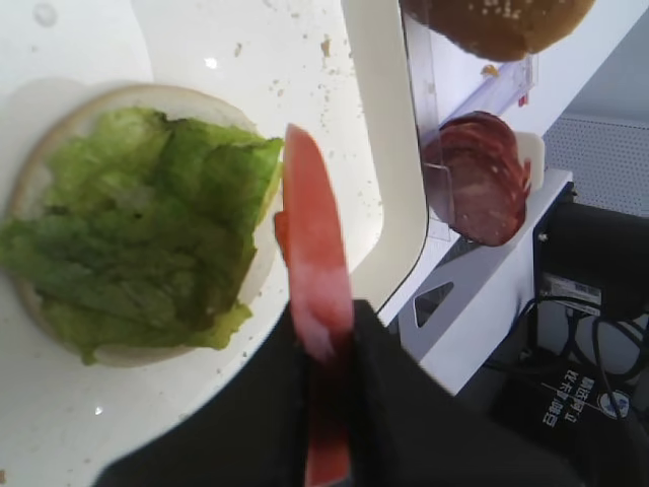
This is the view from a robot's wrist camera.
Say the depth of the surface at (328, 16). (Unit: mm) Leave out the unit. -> 211
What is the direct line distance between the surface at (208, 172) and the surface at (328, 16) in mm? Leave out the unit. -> 104
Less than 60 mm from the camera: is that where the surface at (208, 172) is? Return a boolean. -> False
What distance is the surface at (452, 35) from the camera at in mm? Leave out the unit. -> 224
